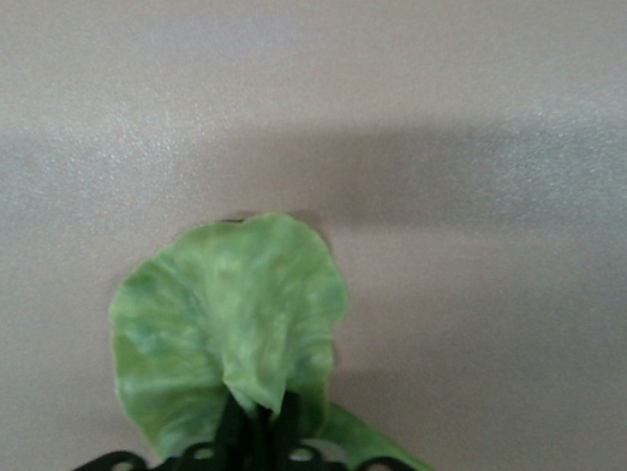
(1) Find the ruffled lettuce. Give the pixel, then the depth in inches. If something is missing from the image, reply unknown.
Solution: (230, 326), 5.4 inches
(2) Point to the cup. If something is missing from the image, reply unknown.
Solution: unknown
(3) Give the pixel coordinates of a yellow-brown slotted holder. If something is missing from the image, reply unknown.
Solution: unknown
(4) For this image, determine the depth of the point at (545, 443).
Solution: 6.1 inches
